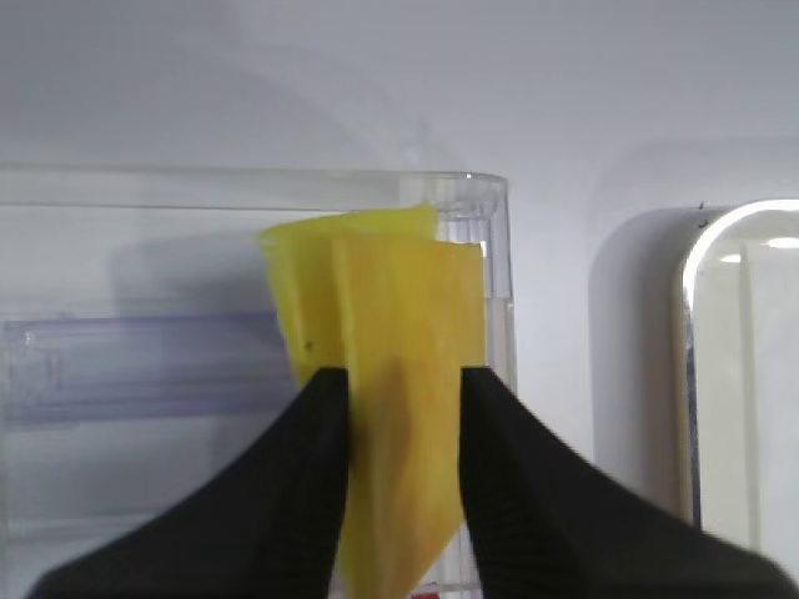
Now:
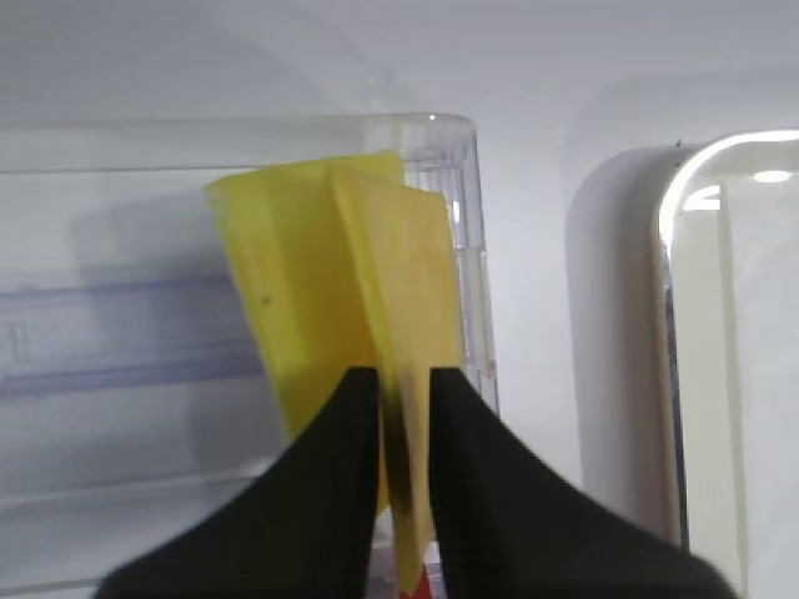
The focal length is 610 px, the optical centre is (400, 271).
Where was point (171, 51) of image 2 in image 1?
[221, 97]
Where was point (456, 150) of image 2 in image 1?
[486, 203]
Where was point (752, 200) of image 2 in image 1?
[772, 263]
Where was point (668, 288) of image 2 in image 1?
[690, 348]
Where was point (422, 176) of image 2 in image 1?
[451, 226]
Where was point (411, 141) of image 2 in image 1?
[442, 192]
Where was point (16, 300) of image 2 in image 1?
[55, 327]
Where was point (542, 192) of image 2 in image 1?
[568, 246]
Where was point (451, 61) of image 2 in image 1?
[485, 118]
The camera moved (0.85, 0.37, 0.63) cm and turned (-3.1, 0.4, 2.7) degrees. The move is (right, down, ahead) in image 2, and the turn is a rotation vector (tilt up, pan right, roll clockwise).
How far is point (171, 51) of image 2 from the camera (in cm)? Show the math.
In image 1: (221, 97)
Lens distortion: small
Without the rotation = (221, 97) rotated by (3.1, -0.4, -2.7) degrees = (204, 69)
Disparity in x = 204 - 171 = 33 px
Pixels from centre = 204 - 400 = -196 px
Depth = (focal length * move right - pixels from centre * move ahead) / disparity = (610 * 0.85 - (-196) * 0.63) / 33 = (518.5 - (-123.48)) / 33 = 641.98 / 33 = 19.5 cm
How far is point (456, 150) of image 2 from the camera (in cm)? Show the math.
In image 1: (486, 203)
Lens distortion: small
Without the rotation = (486, 203) rotated by (3.1, -0.4, -2.7) degrees = (478, 166)
Disparity in x = 478 - 456 = 22 px
Pixels from centre = 478 - 400 = 78 px
Depth = (focal length * move right - pixels from centre * move ahead) / disparity = (610 * 0.85 - 78 * 0.63) / 22 = (518.5 - 49.14) / 22 = 469.36 / 22 = 21.3 cm
